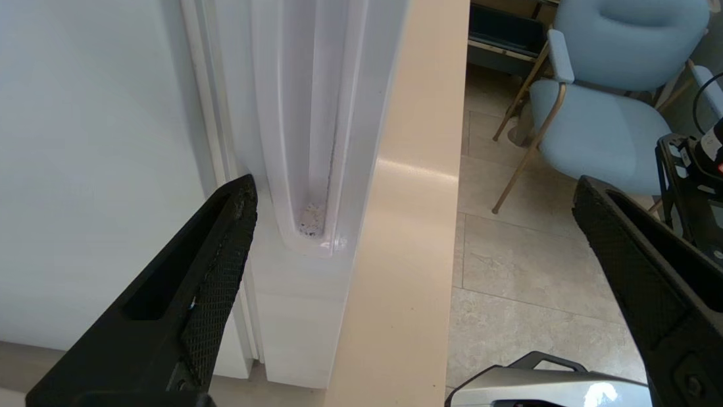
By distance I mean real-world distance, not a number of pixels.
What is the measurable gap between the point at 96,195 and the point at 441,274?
0.28 m

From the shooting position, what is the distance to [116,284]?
0.631ft

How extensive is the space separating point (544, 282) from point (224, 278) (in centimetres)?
168.9

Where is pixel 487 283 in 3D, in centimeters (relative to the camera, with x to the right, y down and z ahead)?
(47.1, 29.6, 155.9)

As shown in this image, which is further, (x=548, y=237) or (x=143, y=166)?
(x=548, y=237)

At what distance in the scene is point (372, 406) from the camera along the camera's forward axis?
0.29m

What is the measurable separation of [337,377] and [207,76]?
0.25 meters

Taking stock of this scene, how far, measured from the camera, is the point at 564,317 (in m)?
1.52

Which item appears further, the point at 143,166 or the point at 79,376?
the point at 143,166

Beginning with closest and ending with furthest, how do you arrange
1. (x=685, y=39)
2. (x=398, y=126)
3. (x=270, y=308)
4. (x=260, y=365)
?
(x=270, y=308) → (x=260, y=365) → (x=398, y=126) → (x=685, y=39)

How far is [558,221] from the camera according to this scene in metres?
1.79

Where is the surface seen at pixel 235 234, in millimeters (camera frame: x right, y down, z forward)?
(-33, 8, 113)

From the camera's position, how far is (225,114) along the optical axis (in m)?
0.12

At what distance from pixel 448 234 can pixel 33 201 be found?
31.9 cm

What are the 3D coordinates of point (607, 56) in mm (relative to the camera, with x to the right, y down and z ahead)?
(874, -521, 1470)

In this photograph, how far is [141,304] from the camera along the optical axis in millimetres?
88

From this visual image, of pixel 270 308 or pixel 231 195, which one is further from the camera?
pixel 270 308

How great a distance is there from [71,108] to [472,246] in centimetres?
162.1

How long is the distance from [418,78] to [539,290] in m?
1.27

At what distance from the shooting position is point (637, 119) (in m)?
1.48

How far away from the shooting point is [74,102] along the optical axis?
0.12 metres

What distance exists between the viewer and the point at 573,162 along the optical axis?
51.38 inches

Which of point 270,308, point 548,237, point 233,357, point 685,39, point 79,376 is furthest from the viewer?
point 548,237
